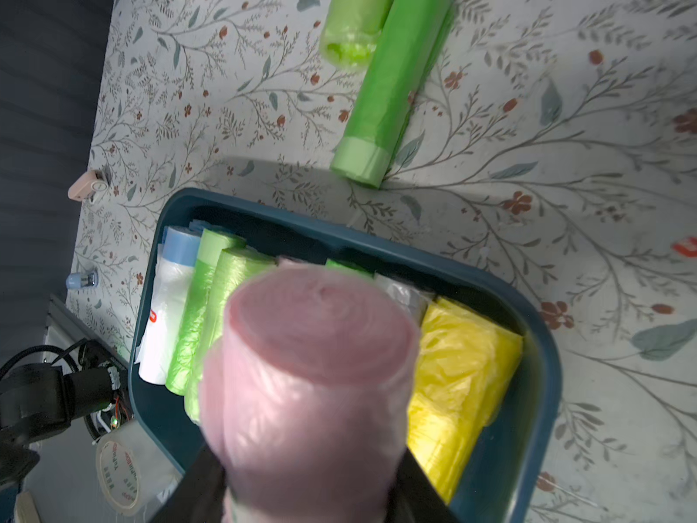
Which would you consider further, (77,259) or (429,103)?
(77,259)

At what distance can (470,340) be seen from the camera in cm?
19.2

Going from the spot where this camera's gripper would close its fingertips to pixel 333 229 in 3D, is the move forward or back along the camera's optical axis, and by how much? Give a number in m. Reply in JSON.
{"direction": "forward", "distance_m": 0.110}

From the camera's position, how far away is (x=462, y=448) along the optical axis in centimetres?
19.4

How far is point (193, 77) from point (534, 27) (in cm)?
38.9

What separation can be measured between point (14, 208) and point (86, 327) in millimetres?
261

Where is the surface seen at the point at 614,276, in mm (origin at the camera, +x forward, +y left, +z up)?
(207, -163, -8)

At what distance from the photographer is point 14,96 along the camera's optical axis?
17.58 inches

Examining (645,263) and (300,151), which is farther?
(300,151)

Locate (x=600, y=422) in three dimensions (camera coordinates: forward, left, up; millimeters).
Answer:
(208, -154, -93)

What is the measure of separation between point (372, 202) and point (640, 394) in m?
0.208

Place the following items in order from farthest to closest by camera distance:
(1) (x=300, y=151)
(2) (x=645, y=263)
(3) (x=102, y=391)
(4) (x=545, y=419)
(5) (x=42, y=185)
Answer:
(5) (x=42, y=185), (3) (x=102, y=391), (1) (x=300, y=151), (2) (x=645, y=263), (4) (x=545, y=419)

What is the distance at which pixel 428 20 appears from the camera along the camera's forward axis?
0.225 meters

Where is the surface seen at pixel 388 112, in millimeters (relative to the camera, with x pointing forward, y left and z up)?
(231, -29, 107)

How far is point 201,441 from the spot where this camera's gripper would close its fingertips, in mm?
274

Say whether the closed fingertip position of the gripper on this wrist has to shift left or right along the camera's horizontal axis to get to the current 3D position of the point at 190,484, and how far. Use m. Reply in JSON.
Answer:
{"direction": "left", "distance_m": 0.022}

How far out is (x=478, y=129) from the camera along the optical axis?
9.41 inches

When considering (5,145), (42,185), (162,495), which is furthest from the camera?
(42,185)

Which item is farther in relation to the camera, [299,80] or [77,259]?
[77,259]

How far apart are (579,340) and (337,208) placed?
199 millimetres

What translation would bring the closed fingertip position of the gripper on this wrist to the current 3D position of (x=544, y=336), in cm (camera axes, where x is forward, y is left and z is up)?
(6.2, -10.6, 1.6)

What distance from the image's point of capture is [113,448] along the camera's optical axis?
0.340m

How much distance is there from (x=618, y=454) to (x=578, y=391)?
0.117 ft

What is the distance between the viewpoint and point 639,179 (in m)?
0.204

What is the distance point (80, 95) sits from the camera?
0.530 m

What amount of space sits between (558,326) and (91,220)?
2.248 feet

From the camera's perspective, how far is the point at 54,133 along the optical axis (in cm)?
50.7
